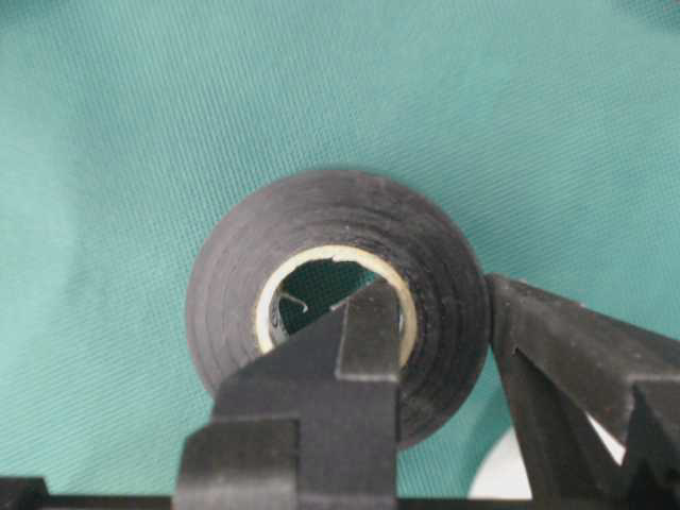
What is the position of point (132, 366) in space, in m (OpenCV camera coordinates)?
(-0.053, 0.026, 0.180)

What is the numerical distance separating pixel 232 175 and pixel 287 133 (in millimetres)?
18

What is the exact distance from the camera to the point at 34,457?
0.587ft

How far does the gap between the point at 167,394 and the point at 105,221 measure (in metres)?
0.048

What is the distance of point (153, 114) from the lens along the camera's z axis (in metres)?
0.176

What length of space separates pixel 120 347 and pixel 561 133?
0.129 meters

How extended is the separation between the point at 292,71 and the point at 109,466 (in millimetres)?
113

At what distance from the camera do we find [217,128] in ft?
0.582

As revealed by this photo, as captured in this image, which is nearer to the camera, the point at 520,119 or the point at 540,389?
the point at 540,389

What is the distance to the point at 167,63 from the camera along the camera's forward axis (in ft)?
0.575

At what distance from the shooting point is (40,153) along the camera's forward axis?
0.174 m

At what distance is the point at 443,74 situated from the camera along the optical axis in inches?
7.13

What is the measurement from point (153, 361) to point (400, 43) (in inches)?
4.14

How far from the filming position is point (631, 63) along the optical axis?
0.185m

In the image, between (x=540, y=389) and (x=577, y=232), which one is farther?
(x=577, y=232)

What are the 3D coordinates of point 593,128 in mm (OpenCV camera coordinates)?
(69, -37, 185)

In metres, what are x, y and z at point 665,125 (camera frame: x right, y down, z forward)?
(0.089, -0.038, 0.187)

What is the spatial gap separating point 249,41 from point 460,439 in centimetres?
11.9

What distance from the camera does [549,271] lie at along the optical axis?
18.7cm

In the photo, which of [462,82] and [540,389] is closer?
[540,389]

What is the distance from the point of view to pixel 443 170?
0.600 ft
